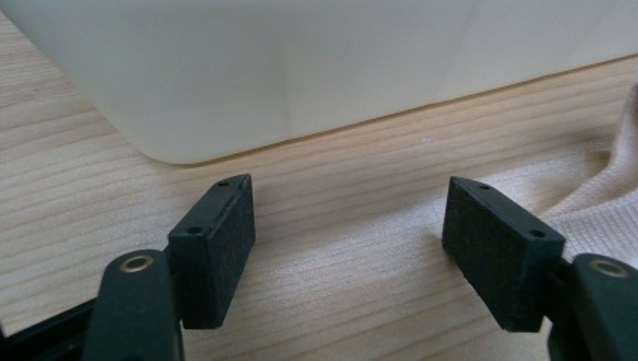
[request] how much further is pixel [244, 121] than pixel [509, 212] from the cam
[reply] 30mm.
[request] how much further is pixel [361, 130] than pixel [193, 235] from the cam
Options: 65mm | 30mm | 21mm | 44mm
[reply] 65mm
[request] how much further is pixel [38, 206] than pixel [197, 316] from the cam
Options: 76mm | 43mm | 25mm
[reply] 43mm
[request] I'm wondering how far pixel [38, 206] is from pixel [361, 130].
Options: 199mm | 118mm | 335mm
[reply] 118mm
